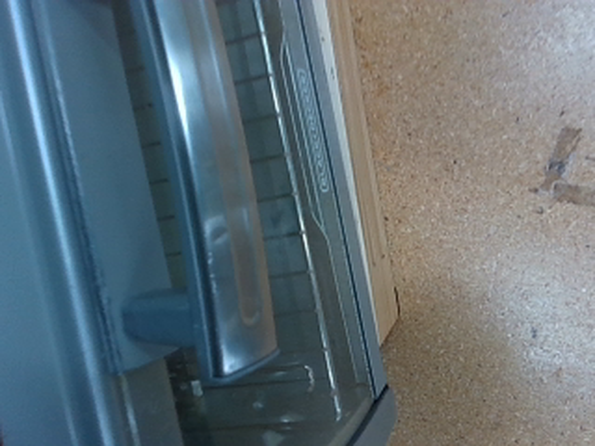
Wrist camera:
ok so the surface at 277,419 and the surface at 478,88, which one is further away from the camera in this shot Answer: surface at 478,88
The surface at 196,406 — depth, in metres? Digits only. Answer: 0.297
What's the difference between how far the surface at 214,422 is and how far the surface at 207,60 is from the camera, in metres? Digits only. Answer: 0.150
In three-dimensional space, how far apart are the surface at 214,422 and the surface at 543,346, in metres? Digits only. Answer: 0.207
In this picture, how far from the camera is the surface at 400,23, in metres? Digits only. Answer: 0.363
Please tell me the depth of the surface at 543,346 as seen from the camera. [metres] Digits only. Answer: 0.356
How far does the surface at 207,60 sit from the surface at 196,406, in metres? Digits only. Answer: 0.213
